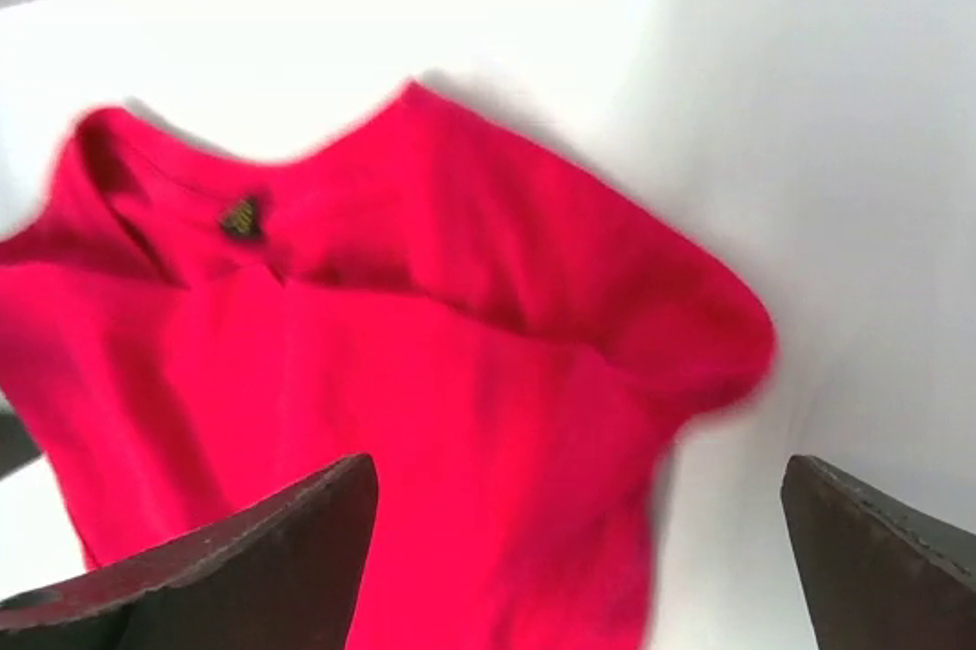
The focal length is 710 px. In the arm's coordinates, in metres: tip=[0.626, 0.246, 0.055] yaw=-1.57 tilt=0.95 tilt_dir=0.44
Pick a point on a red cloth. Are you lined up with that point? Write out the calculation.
Red cloth: pixel (449, 307)
Going straight down, the gripper lands at: (623, 457)
Gap right in the image ~ -0.049 m
Gap up in the image ~ 0.036 m
Image right, in the arm's axes = (cos(yaw), sin(yaw)) = (cos(-1.57), sin(-1.57)) = (0.001, -1.000)
Image up, in the arm's axes = (-sin(yaw), cos(yaw)) = (1.000, 0.001)
Move = gap right * image right + gap up * image up = -0.049 * (0.001, -1.000) + 0.036 * (1.000, 0.001) = (0.036, 0.049) m
Goal = tip + move = (0.626, 0.246) + (0.036, 0.049) = (0.662, 0.295) m
Distance to move = sqrt(0.036**2 + 0.049**2) = 0.061 m
Lined up (within 0.02 m)? 0.061 >= 0.02, so no
